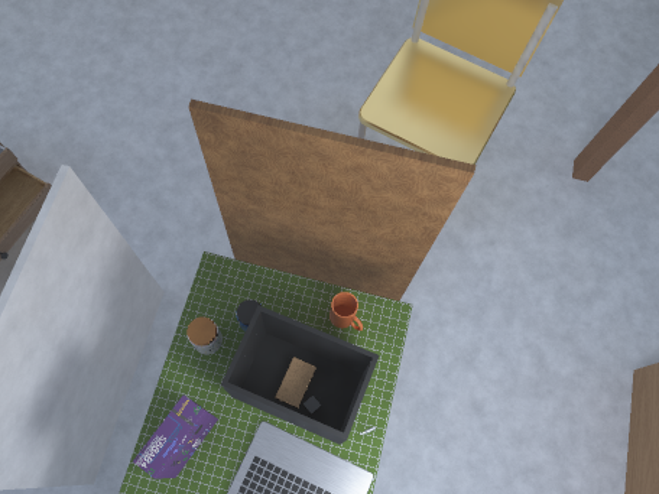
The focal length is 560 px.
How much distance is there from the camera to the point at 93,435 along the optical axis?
1.789m

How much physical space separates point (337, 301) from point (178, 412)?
50.1cm

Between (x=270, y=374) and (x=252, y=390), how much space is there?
0.207 feet

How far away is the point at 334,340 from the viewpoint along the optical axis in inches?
49.84

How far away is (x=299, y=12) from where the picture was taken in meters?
2.733

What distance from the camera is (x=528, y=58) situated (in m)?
1.917

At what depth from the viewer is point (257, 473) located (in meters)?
1.340

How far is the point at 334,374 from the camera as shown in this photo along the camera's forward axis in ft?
4.760

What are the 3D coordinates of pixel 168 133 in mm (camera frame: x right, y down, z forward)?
(-705, -493, 2447)

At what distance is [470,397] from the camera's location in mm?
2082

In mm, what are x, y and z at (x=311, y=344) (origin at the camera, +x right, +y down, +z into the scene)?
(-46, 244, 1385)

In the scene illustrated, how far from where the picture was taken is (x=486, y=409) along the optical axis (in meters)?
2.069

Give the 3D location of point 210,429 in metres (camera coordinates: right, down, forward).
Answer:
(-0.300, 0.461, 1.377)

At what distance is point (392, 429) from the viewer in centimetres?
202.3
